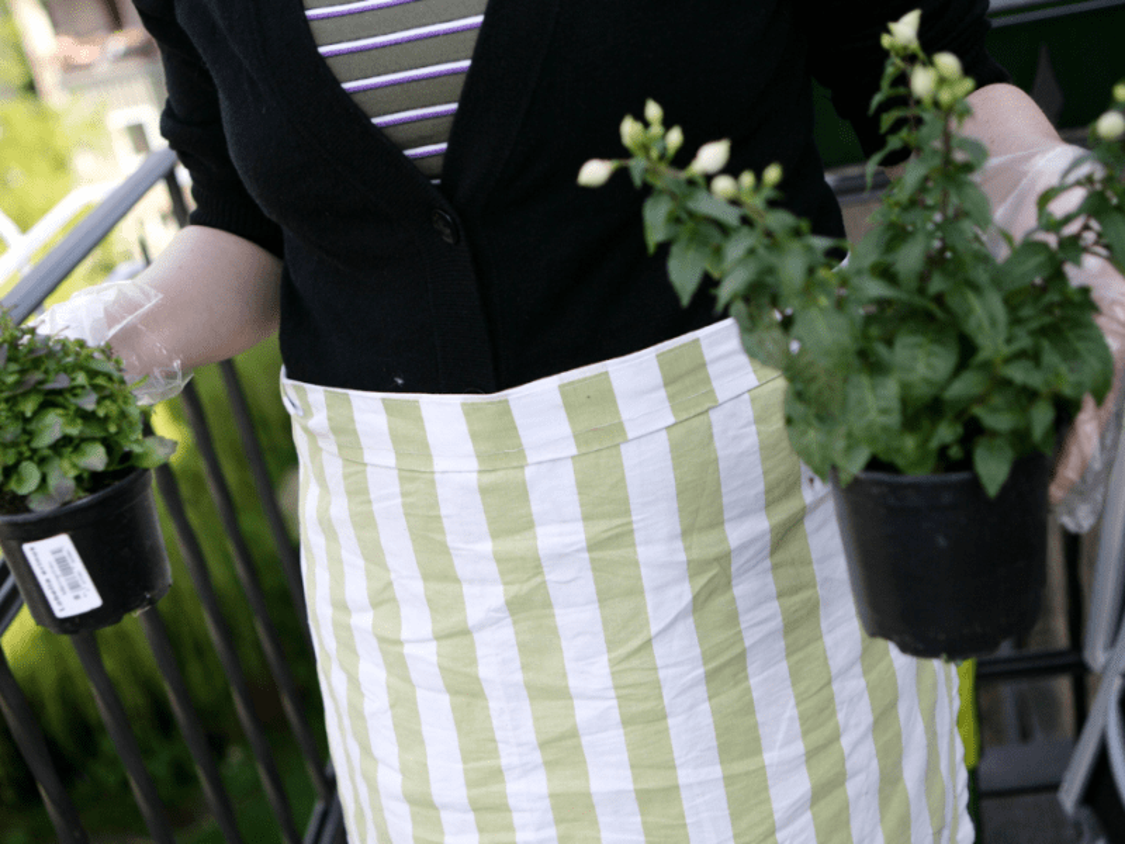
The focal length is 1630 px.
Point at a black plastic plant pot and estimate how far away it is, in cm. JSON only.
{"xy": [945, 556], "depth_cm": 96.4}
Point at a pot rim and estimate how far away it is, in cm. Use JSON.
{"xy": [926, 477], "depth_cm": 93.9}
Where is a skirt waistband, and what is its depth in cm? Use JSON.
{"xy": [530, 408], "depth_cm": 115.9}
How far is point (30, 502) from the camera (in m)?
1.177
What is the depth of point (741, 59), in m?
1.120
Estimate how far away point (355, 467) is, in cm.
125.1
